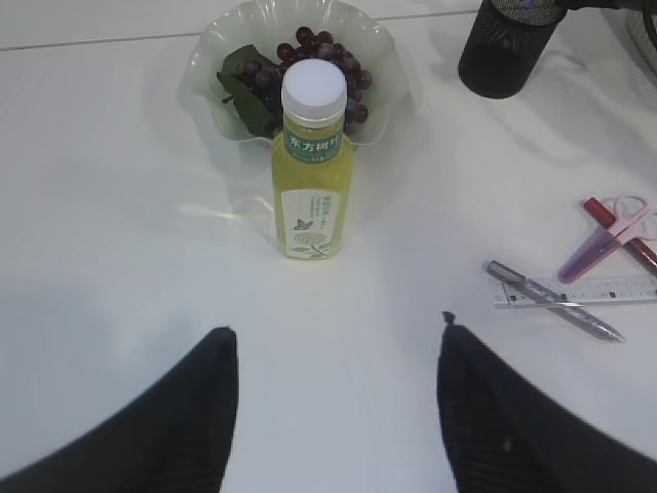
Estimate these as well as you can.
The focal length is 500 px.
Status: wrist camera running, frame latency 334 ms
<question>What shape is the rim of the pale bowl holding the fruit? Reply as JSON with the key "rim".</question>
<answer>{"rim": "scalloped"}</answer>
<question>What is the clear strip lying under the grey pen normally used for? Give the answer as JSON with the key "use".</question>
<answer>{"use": "measuring lengths and drawing straight lines"}</answer>
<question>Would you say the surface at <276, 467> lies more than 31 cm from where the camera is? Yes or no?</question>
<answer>yes</answer>
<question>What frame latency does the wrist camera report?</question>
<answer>The wrist camera reports a frame latency of 334 ms.</answer>
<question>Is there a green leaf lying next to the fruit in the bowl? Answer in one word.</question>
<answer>Yes</answer>
